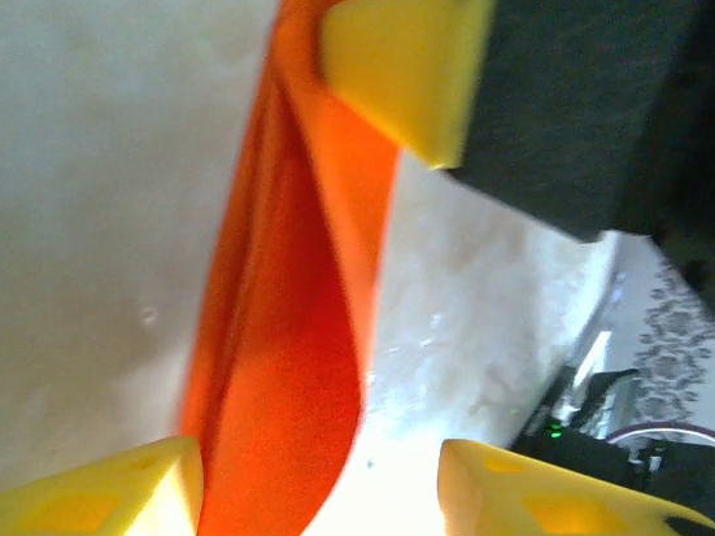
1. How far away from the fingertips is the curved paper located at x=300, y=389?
Around 1.3 inches
